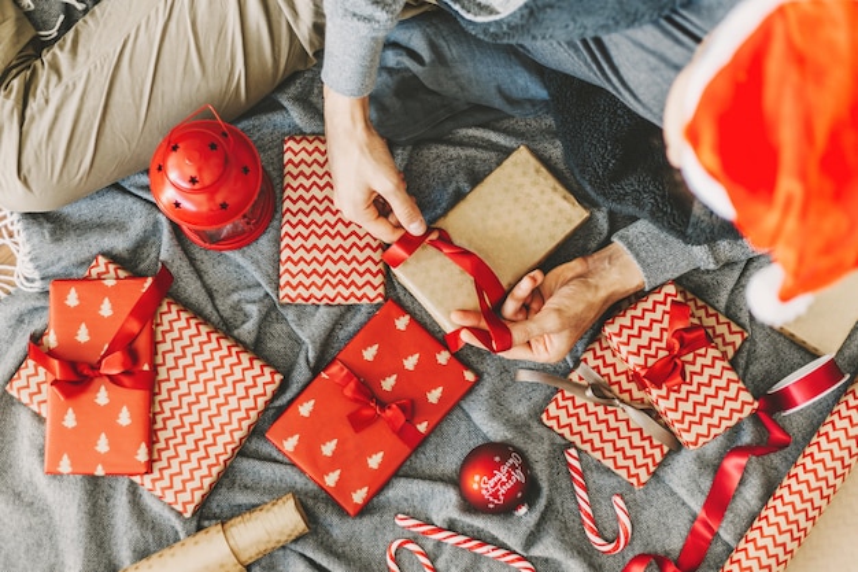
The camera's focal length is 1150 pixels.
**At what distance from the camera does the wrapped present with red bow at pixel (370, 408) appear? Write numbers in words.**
one hundred sixteen centimetres

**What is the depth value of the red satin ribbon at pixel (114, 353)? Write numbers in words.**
one hundred thirteen centimetres

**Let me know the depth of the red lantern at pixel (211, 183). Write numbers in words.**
one hundred nine centimetres

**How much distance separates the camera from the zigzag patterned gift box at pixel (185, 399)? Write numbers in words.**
one hundred fifteen centimetres

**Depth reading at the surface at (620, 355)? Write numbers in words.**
one hundred fifteen centimetres

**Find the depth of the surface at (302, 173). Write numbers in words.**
one hundred nineteen centimetres

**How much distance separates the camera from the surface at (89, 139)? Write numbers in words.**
one hundred fifteen centimetres

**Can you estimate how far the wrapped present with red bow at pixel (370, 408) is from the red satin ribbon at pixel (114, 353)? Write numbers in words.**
twenty-six centimetres

